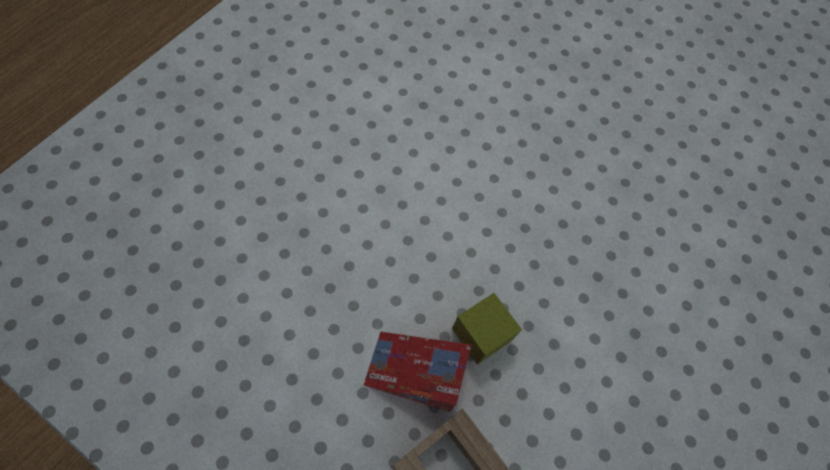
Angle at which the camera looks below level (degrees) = 65
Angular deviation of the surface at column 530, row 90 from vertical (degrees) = 90
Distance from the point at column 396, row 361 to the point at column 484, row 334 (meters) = 0.077
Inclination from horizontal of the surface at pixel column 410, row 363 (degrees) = 29
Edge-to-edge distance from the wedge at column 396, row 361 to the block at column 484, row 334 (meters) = 0.005
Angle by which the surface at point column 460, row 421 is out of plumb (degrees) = 90
